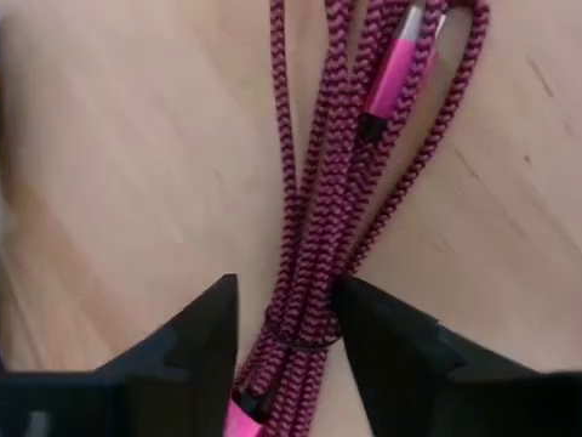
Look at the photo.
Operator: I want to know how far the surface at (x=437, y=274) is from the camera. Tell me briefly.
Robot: About 95 millimeters.
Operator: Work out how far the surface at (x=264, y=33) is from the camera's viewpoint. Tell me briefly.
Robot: The depth is 92 millimeters.
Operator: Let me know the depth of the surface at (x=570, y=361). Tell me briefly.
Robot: Its depth is about 97 millimeters.
